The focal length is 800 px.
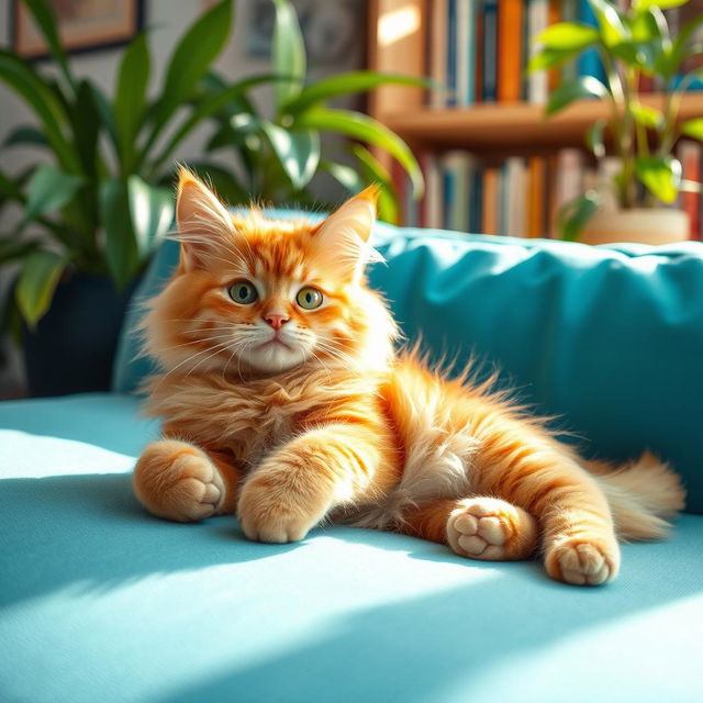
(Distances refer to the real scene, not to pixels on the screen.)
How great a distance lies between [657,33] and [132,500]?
151 centimetres

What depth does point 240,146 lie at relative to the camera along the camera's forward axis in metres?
2.33

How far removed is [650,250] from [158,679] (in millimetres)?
956

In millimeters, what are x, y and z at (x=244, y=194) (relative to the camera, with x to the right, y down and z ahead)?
(-311, -454, 2311)

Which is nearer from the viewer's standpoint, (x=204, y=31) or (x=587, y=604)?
(x=587, y=604)

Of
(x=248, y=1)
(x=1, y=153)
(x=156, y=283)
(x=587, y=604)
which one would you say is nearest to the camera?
(x=587, y=604)

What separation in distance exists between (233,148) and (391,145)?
0.92 m

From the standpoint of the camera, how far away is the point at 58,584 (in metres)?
0.68

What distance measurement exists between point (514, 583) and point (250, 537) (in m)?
0.26

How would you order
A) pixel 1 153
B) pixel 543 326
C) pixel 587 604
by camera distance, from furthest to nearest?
pixel 1 153 → pixel 543 326 → pixel 587 604

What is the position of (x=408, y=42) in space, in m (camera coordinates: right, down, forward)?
(0.16, -0.90, 2.32)

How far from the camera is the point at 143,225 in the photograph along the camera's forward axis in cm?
185

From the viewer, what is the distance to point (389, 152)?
2279 millimetres

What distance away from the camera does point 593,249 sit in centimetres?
123

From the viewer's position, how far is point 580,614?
64cm

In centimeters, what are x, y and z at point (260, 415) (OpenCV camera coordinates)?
(-11, 8, 96)

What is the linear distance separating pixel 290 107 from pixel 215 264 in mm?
1357

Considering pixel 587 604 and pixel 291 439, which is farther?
pixel 291 439

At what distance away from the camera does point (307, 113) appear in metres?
2.27

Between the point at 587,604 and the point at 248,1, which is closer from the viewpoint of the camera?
the point at 587,604

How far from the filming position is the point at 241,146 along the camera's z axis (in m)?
2.33

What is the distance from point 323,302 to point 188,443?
0.79 ft

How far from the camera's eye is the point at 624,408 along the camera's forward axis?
3.50 feet
